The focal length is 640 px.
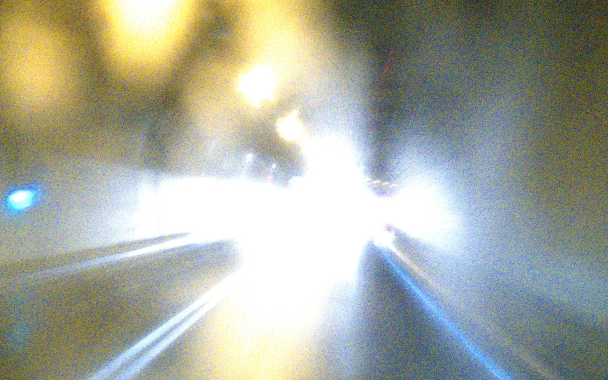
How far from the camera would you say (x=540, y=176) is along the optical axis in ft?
33.0

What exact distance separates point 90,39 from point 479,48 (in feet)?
27.3

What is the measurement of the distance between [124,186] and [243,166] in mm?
20553

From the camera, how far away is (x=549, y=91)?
9386 millimetres

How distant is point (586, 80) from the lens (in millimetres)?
8100

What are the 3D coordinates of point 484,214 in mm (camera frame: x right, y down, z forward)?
(3958, 512, 13847)

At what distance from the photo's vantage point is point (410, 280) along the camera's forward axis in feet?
42.0

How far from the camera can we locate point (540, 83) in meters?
9.83

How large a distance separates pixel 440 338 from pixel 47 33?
1026 centimetres

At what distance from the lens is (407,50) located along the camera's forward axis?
15.6 metres

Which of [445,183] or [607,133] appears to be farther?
[445,183]

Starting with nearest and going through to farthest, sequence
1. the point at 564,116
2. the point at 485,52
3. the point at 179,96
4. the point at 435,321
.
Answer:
the point at 435,321 → the point at 564,116 → the point at 485,52 → the point at 179,96

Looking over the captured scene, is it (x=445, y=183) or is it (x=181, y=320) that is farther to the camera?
(x=445, y=183)

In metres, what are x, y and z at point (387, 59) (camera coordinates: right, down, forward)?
(2.17, -3.23, 16.56)

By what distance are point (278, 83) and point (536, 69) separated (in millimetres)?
11312

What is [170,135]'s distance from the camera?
85.7ft

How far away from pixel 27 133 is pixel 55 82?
1.41 metres

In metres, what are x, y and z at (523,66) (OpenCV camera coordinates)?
(3.59, -1.92, 10.32)

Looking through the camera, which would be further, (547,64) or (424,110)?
(424,110)

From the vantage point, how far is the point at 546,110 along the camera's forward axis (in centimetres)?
973

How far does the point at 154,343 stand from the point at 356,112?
1977cm

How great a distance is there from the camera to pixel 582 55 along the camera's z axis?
319 inches

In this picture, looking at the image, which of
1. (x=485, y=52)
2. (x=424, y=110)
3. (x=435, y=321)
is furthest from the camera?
(x=424, y=110)
